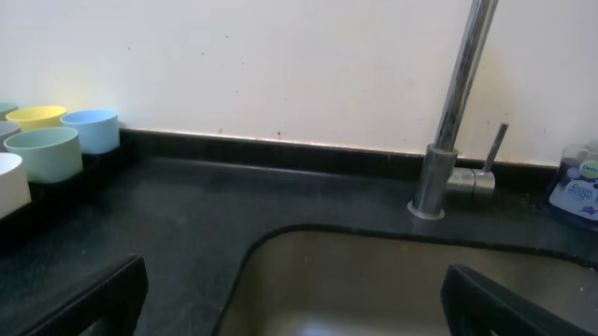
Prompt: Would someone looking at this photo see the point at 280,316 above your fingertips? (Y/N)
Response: N.

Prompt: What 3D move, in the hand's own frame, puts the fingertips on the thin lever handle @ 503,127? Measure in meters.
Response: Right by 0.230 meters, down by 0.047 meters, forward by 0.261 meters.

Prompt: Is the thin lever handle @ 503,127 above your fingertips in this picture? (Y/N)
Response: Y.

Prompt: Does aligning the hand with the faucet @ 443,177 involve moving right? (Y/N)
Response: Y.

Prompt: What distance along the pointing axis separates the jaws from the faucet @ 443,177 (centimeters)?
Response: 24.8 centimeters.

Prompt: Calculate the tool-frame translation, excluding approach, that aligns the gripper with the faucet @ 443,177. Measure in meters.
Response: Right by 0.170 meters, down by 0.107 meters.

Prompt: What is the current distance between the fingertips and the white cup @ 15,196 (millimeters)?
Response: 365 millimeters.

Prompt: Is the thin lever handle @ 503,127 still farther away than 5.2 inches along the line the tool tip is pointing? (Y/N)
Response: Y.

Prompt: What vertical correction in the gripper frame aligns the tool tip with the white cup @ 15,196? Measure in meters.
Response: Down by 0.099 meters.

